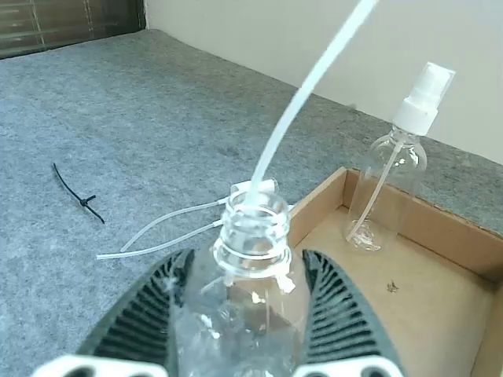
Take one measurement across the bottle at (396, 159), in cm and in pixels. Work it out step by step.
Physical size ≈ 14.6 cm
Edges: (361, 248), (435, 65)
Apparent size = √((435 − 361)² + (248 − 65)²) = 197 px
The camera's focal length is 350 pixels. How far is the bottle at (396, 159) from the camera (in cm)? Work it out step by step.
Depth = focal length × physical size / apparent size = 350 × 14.6 / 197 = 25.9 cm
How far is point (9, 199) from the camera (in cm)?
31.3
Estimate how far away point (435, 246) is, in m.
0.291
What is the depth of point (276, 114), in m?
0.467
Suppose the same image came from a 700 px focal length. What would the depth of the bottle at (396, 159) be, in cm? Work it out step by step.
Depth = focal length × physical size / apparent size = 700 × 14.6 / 197 = 51.9 cm
